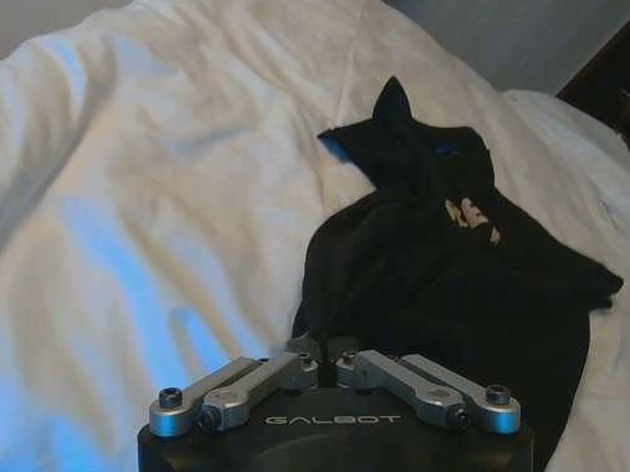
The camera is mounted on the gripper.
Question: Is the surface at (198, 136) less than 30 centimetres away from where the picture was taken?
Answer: No

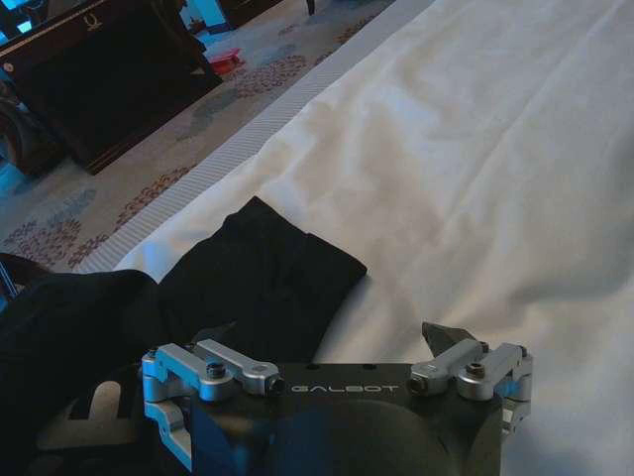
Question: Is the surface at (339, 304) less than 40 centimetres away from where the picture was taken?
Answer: Yes

